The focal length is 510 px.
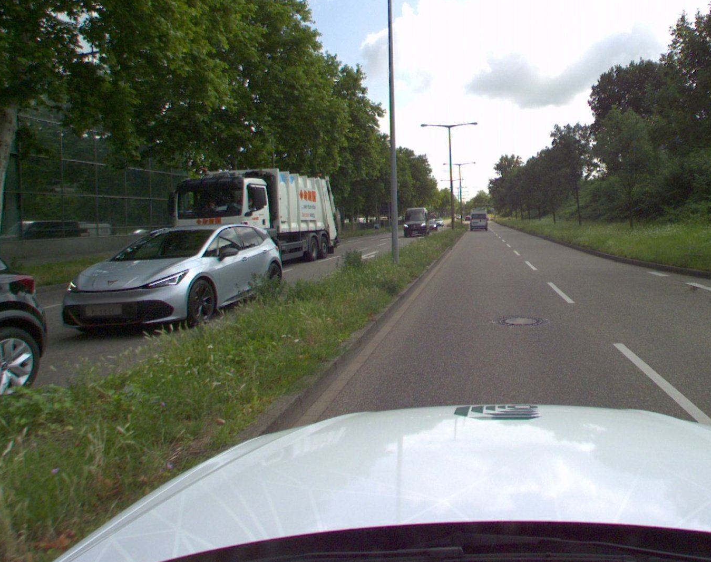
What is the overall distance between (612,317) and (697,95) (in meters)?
10.6

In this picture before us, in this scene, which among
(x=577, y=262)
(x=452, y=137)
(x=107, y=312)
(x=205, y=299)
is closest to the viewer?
(x=107, y=312)

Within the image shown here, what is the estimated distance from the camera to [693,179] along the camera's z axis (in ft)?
86.7

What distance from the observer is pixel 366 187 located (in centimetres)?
6293

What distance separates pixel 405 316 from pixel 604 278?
6.29 metres

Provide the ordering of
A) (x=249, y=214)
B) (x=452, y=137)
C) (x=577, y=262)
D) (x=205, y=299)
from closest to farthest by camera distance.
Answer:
(x=205, y=299) < (x=577, y=262) < (x=249, y=214) < (x=452, y=137)

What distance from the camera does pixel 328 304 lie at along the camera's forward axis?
746 cm

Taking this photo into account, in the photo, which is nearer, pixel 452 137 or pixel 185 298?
pixel 185 298

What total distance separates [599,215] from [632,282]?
105 ft

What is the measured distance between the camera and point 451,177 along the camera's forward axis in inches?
1855

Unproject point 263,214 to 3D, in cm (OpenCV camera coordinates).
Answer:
(-276, -218, 1780)

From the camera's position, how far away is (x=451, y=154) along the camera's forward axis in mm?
46877

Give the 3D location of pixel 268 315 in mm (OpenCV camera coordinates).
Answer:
(-1091, 427, 7712)

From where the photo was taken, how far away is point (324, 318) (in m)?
6.75

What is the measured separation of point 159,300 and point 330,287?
267 cm

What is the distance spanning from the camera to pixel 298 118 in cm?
2944

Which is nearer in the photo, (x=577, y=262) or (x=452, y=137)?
(x=577, y=262)

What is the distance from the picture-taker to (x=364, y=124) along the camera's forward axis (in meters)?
43.6

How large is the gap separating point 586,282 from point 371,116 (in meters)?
37.2

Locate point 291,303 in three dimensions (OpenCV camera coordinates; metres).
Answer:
(-0.81, 0.29, 7.92)

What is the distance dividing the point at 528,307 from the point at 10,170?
4056 centimetres

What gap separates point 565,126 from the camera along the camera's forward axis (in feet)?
136

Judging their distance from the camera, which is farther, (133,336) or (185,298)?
(185,298)
